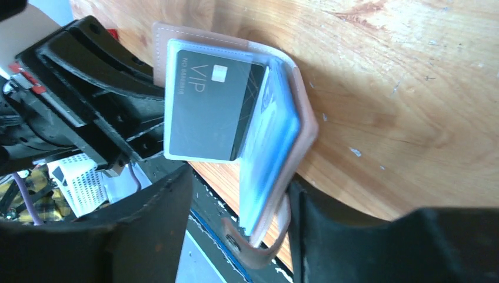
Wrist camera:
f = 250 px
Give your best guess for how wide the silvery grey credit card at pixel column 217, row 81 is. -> 51 mm wide.
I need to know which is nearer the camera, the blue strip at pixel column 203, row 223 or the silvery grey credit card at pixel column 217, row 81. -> Should be the silvery grey credit card.
